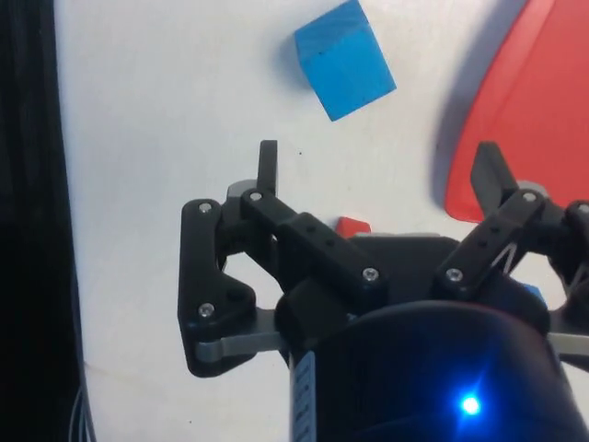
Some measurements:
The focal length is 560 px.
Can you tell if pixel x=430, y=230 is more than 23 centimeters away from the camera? yes
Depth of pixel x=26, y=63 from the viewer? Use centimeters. approx. 46.5 centimeters
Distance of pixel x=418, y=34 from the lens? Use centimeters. approx. 40.3 centimeters
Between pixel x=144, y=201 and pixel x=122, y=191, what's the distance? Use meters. approx. 0.019 meters
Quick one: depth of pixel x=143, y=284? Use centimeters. approx. 54.3 centimeters
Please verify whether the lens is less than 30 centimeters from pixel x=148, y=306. no
